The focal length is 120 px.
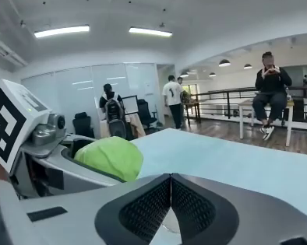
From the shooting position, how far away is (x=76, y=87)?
9.469ft

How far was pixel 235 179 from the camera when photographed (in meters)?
0.341

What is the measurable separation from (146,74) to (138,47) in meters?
0.942

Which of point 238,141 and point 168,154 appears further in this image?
point 238,141

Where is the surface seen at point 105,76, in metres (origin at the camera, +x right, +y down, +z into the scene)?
(-1.383, -1.290, 3.142)

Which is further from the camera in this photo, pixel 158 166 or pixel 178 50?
pixel 178 50

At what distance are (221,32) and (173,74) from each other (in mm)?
2234

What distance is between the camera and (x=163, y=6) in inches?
88.60

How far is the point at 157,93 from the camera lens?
152.87 inches

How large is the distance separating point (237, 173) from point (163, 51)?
4277 mm

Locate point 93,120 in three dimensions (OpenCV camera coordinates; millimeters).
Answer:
(-1645, -29, 3166)

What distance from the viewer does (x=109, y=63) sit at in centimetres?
311.8

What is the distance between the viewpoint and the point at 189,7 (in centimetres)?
223.0

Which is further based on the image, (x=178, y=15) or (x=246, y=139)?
(x=178, y=15)

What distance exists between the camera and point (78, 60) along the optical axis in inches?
109.47

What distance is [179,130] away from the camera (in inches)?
39.64

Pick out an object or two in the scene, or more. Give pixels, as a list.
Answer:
- cabbage (109, 156)

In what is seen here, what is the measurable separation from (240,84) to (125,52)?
5146mm
